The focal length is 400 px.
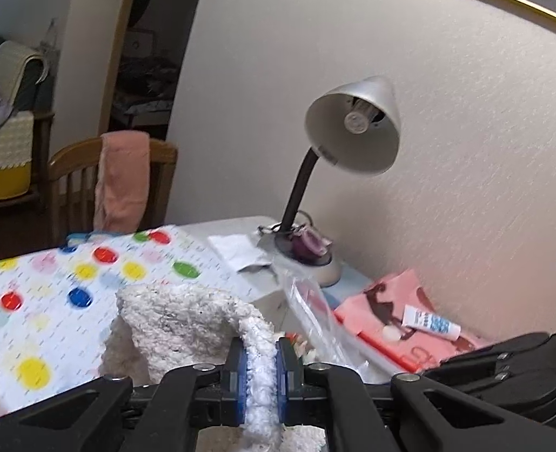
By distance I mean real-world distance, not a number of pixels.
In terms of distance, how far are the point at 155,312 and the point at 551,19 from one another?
82.3cm

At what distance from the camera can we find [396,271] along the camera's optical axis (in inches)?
34.61

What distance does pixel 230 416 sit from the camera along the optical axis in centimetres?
9.3

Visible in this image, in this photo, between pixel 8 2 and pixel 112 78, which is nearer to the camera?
pixel 112 78

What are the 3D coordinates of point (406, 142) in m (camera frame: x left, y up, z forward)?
(-0.271, 0.178, 0.816)

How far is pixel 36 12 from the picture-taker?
185.4cm

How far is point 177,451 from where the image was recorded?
2.35 inches

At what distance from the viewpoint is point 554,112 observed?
2.011ft

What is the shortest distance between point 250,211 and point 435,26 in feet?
2.217

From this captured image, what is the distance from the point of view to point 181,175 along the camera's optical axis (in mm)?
1265

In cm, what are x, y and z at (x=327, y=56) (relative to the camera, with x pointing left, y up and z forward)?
(-11.7, 39.6, 88.4)

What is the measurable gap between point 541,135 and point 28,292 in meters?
0.923

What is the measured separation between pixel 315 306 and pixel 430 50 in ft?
1.891

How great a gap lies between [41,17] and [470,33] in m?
2.213

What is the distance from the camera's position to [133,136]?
1.119 metres

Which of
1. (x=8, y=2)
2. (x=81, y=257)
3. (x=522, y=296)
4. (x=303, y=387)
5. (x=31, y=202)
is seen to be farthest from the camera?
(x=8, y=2)

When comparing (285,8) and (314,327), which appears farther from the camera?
(285,8)

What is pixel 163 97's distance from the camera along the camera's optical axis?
332.4cm

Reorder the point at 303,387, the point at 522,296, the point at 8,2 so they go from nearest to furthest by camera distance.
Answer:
the point at 303,387, the point at 522,296, the point at 8,2

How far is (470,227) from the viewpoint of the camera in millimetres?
762

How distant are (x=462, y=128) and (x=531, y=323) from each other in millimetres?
422

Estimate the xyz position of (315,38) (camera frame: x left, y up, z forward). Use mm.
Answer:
(-91, 447, 891)

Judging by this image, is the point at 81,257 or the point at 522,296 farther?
the point at 522,296
